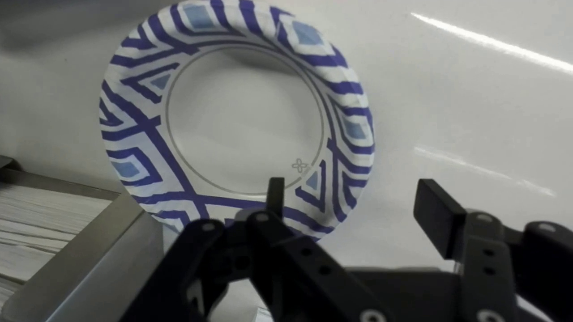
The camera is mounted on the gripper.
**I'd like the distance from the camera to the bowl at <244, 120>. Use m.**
Around 0.21 meters.

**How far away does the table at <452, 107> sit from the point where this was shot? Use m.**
Looks like 0.19 meters.

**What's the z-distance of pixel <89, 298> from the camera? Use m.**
It's 0.19 meters away.

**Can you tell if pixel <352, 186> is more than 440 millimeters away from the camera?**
no

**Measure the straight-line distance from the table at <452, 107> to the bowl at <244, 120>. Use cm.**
12 centimeters

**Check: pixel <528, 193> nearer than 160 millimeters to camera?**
no

